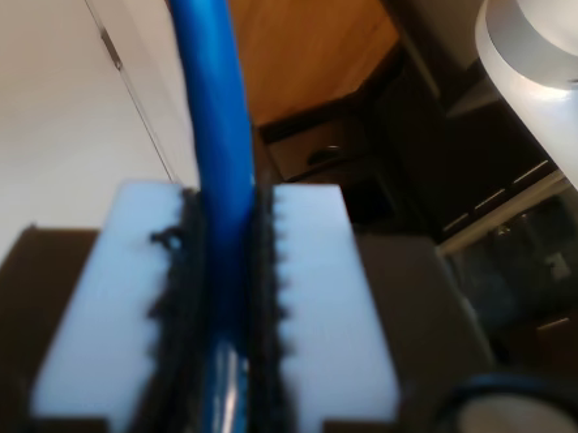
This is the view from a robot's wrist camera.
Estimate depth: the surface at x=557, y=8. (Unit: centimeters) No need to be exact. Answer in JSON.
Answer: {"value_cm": 45}
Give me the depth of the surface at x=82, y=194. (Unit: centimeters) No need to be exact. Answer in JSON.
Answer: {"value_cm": 143}
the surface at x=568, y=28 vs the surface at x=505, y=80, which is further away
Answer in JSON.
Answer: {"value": "surface at x=505, y=80"}
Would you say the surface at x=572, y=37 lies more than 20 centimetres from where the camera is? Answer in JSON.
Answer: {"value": true}
